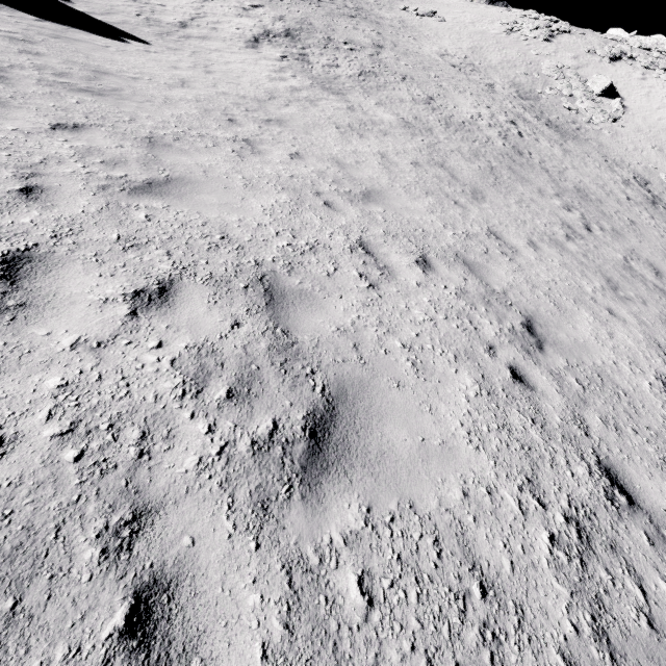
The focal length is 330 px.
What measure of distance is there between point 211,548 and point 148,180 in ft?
15.5

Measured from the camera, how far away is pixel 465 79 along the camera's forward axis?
2392 cm

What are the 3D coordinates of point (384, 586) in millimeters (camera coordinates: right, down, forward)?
(306, 1507, 1980)

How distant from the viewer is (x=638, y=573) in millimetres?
2668

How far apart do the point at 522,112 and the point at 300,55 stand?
16.4 meters

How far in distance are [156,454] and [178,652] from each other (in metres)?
0.97

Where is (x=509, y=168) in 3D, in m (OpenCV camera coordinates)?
(6.72, -6.28, 12.68)

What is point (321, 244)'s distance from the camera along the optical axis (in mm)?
4926

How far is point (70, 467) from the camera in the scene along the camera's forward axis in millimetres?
1850

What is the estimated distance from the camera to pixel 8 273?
2674mm

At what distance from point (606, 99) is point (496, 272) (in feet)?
124

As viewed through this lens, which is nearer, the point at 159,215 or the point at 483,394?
the point at 483,394

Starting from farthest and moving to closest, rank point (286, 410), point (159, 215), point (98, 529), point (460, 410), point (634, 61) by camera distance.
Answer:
point (634, 61) > point (159, 215) > point (460, 410) > point (286, 410) > point (98, 529)

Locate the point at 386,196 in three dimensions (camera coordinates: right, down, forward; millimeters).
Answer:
(1204, -3074, 7480)

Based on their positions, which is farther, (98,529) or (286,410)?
(286,410)

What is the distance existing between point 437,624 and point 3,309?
357cm

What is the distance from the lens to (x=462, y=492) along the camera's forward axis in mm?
2666

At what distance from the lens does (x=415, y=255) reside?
18.7ft

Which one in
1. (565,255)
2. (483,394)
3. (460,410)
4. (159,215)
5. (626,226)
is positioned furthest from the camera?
(626,226)

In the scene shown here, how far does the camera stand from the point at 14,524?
63.1 inches

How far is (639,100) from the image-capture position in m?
30.5

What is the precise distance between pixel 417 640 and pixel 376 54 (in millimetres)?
25972

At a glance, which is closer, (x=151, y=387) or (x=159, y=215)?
(x=151, y=387)
